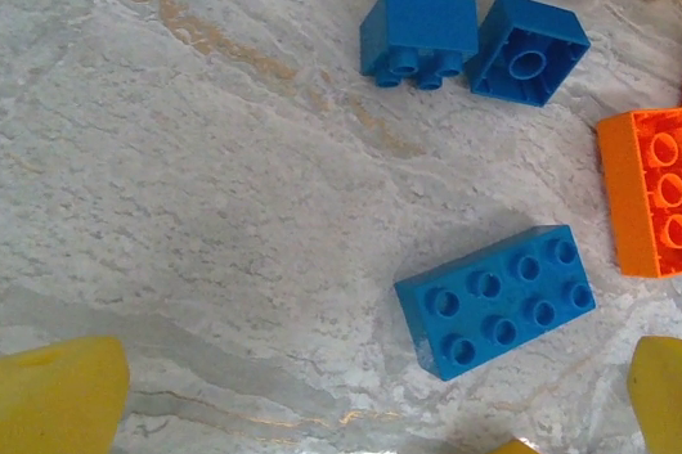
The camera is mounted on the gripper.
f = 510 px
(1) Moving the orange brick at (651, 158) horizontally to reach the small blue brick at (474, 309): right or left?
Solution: Left.
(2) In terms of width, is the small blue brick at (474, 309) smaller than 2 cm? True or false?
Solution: False.
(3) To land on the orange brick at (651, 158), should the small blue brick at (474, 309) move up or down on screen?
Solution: Up.
